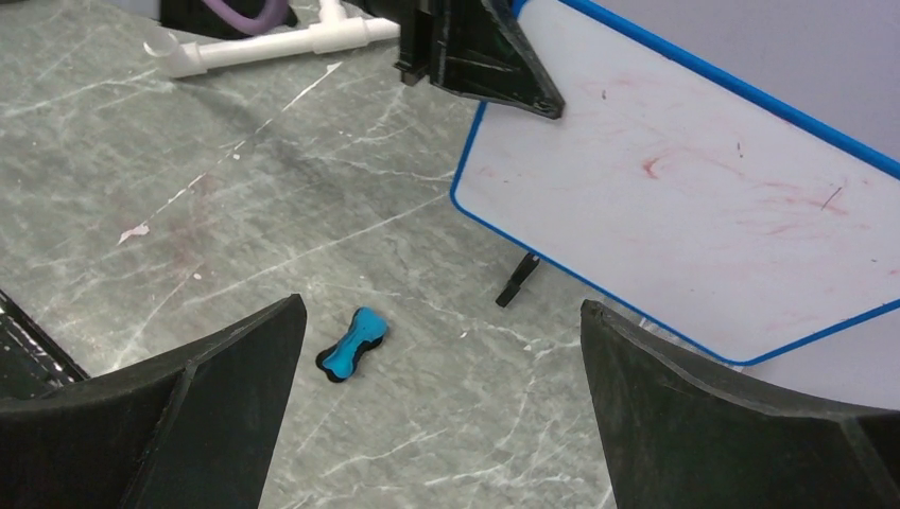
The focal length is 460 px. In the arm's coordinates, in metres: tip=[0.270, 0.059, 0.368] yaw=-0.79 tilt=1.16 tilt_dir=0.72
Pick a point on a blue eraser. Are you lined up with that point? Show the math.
Blue eraser: at (335, 360)
Spot straight below the gripper: (407, 363)
Offset right in the image ~ -0.072 m
Offset up in the image ~ 0.001 m
Image right, in the arm's axes = (cos(yaw), sin(yaw)) = (cos(-0.79), sin(-0.79)) = (0.704, -0.710)
Image up, in the arm's axes = (-sin(yaw), cos(yaw)) = (0.710, 0.704)
Move = offset right * image right + offset up * image up = -0.072 * (0.704, -0.710) + 0.001 * (0.710, 0.704) = (-0.050, 0.052) m
Target = tip + move = (0.270, 0.059) + (-0.050, 0.052) = (0.220, 0.111) m
Distance to move = sqrt((-0.050)**2 + 0.052**2) = 0.072 m
Lined up (within 0.02 m)? 0.072 >= 0.02, so no
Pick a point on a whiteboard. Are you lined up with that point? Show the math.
Whiteboard: at (710, 209)
Spot straight below the gripper: (407, 363)
Offset right in the image ~ 0.188 m
Offset up in the image ~ 0.089 m
Image right, in the arm's axes = (cos(yaw), sin(yaw)) = (cos(-0.79), sin(-0.79)) = (0.704, -0.710)
Image up, in the arm's axes = (-sin(yaw), cos(yaw)) = (0.710, 0.704)
Move = offset right * image right + offset up * image up = 0.188 * (0.704, -0.710) + 0.089 * (0.710, 0.704) = (0.196, -0.071) m
Target = tip + move = (0.270, 0.059) + (0.196, -0.071) = (0.466, -0.012) m
Distance to move = sqrt(0.196**2 + (-0.071)**2) = 0.208 m
Lined up (within 0.02 m)? 0.208 >= 0.02, so no
